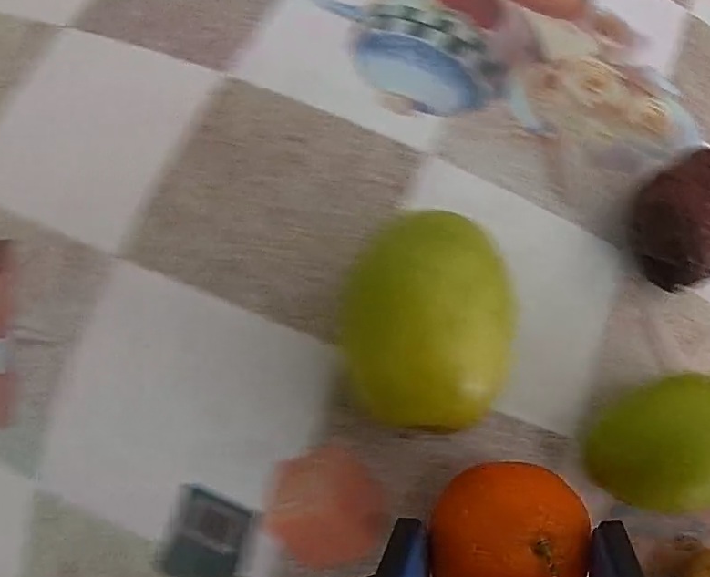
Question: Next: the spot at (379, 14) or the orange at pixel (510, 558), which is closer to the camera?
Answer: The orange at pixel (510, 558)

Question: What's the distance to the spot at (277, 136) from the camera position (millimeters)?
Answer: About 151 millimeters

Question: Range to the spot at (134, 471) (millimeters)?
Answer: About 124 millimeters

